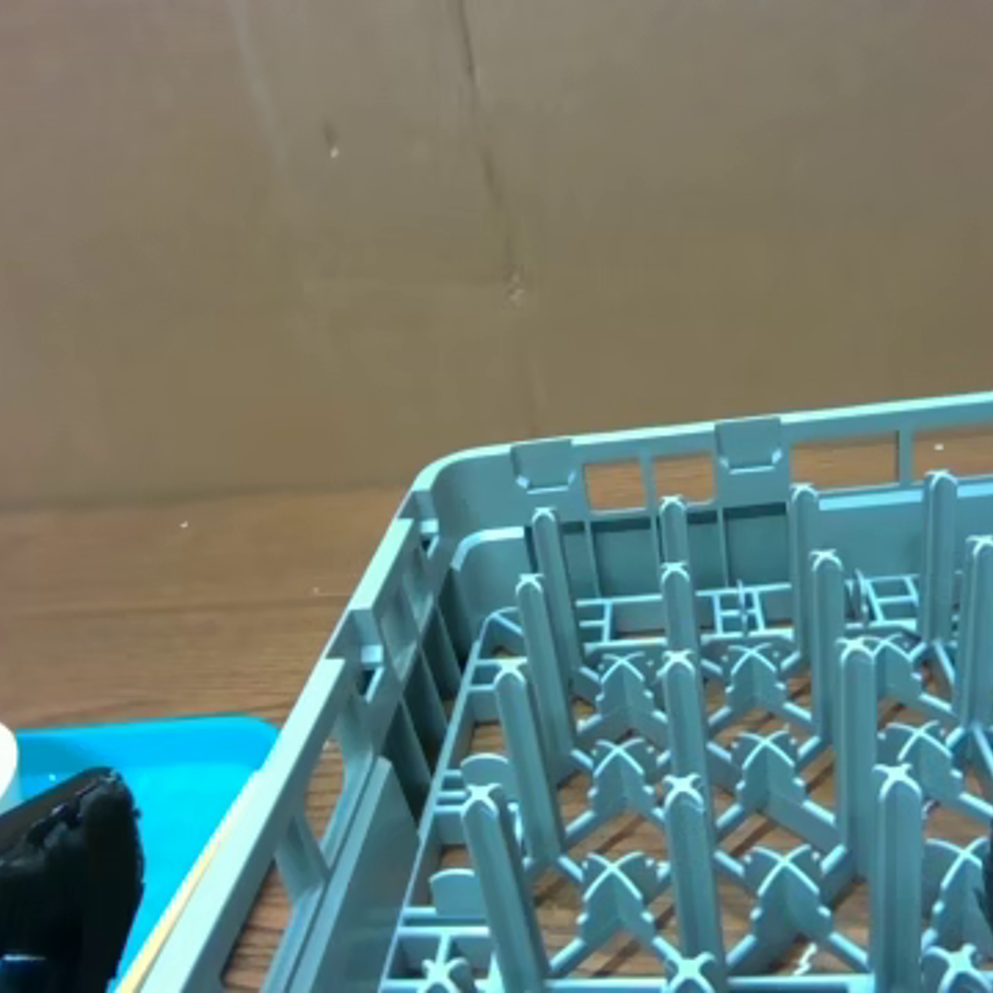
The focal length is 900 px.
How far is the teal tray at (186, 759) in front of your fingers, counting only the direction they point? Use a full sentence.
The along-axis distance from the fingertips to the teal tray at (186, 759) works out to 24.6 cm.

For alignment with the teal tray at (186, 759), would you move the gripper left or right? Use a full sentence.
With respect to the fingers, the teal tray at (186, 759) is located on the left.

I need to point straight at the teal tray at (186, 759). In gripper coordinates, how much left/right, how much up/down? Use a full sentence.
To center the teal tray at (186, 759) on the tool axis, the gripper moves 17.2 cm to the left and 20.8 cm down.

